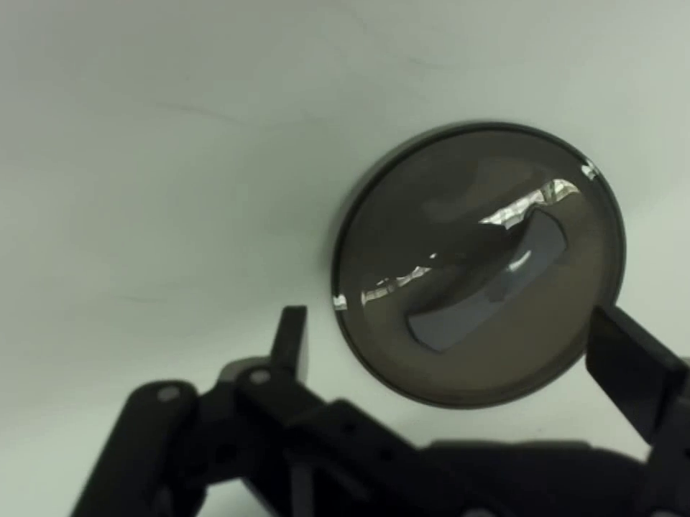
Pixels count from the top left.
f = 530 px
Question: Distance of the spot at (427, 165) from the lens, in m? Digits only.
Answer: 0.19

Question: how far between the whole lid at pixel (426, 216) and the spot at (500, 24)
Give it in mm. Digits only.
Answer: 71

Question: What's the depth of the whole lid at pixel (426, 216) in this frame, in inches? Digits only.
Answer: 8

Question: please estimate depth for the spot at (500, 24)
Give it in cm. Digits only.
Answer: 18

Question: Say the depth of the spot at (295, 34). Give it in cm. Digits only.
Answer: 18

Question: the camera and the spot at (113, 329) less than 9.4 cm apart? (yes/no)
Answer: No

